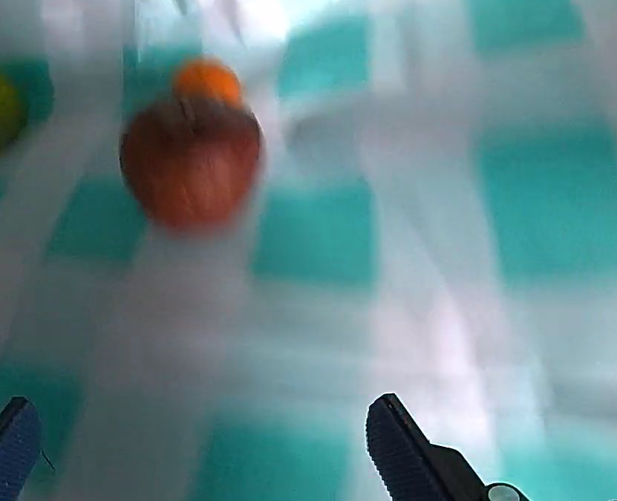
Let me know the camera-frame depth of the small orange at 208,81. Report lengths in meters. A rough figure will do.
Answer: 0.24
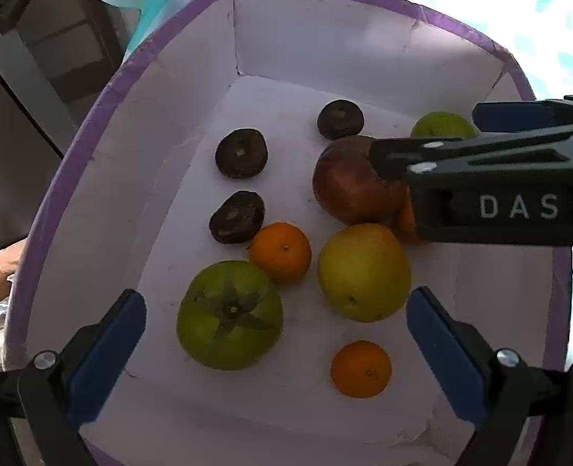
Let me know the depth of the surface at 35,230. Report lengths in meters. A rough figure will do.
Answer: 0.11
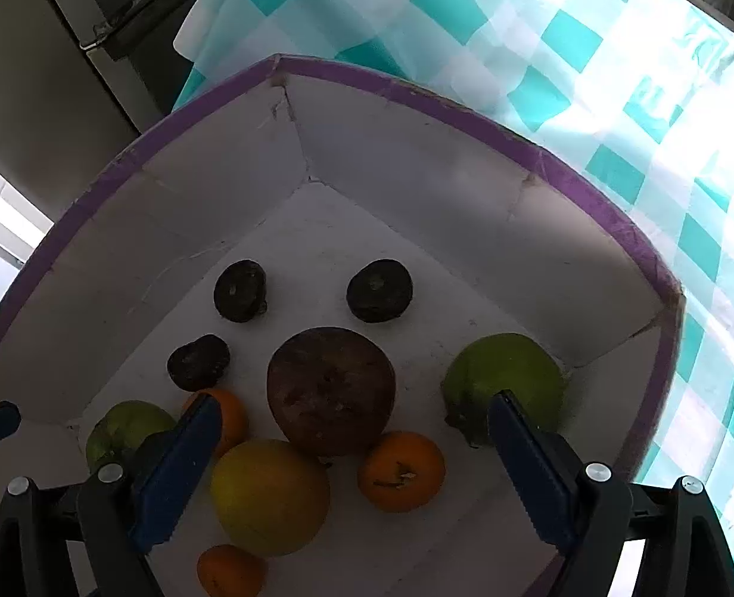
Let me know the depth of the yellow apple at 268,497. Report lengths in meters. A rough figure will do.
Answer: 0.15
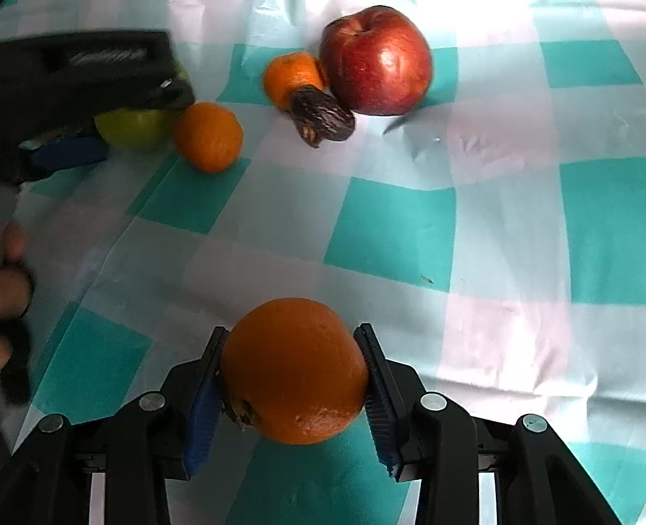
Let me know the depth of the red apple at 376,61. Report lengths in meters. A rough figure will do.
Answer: 0.18
